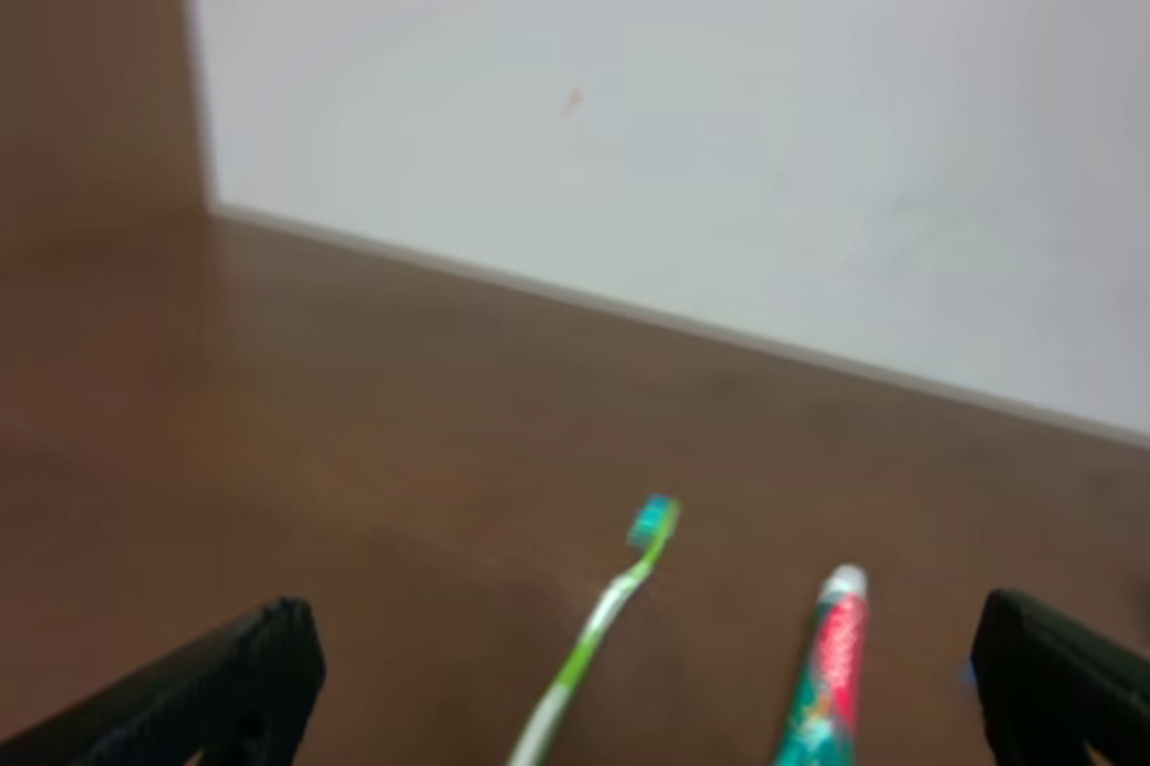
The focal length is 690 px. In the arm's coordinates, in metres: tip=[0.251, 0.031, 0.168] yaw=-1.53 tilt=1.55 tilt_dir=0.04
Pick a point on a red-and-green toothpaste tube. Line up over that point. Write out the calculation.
Red-and-green toothpaste tube: pixel (823, 715)
Spot straight below the gripper: below the picture
Gap right in the picture ≈ 0.113 m
Gap up in the picture ≈ 0.120 m
Picture right, in the arm's axes = (cos(yaw), sin(yaw)) = (cos(-1.53), sin(-1.53)) = (0.041, -0.999)
Picture up, in the arm's axes = (-sin(yaw), cos(yaw)) = (0.999, 0.041)
Move = gap right × picture right + gap up × picture up = 0.113 × (0.041, -0.999) + 0.120 × (0.999, 0.041) = (0.125, -0.108) m
Target = tip + move = (0.251, 0.031) + (0.125, -0.108) = (0.376, -0.077) m
Length of the move = √(0.125² + (-0.108)²) = 0.165 m
Lined up before the move (within 0.02 m)? 0.165 ≥ 0.02, so no
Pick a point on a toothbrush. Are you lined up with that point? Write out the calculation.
Toothbrush: pixel (652, 530)
Spot straight below the gripper: below the picture
Gap right in the picture ≈ 0.048 m
Gap up in the picture ≈ 0.243 m
Picture right, in the arm's axes = (cos(yaw), sin(yaw)) = (cos(-1.53), sin(-1.53)) = (0.041, -0.999)
Picture up, in the arm's axes = (-sin(yaw), cos(yaw)) = (0.999, 0.041)
Move = gap right × picture right + gap up × picture up = 0.048 × (0.041, -0.999) + 0.243 × (0.999, 0.041) = (0.245, -0.038) m
Target = tip + move = (0.251, 0.031) + (0.245, -0.038) = (0.496, -0.007) m
Length of the move = √(0.245² + (-0.038)²) = 0.248 m
Lined up (within 0.02 m)? 0.248 ≥ 0.02, so no
